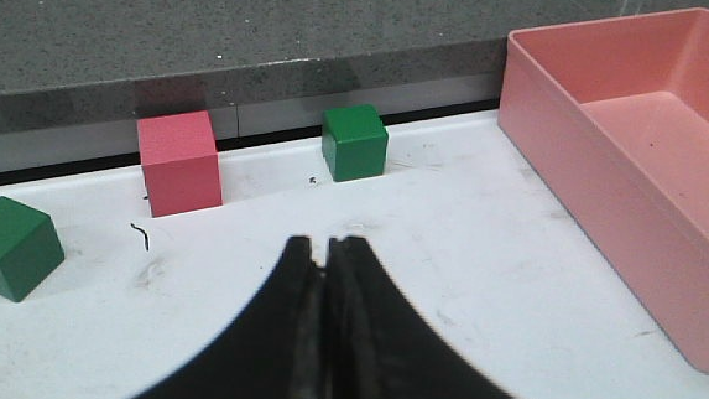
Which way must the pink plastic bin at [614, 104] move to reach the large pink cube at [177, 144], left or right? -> Left
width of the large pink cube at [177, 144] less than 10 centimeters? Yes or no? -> Yes
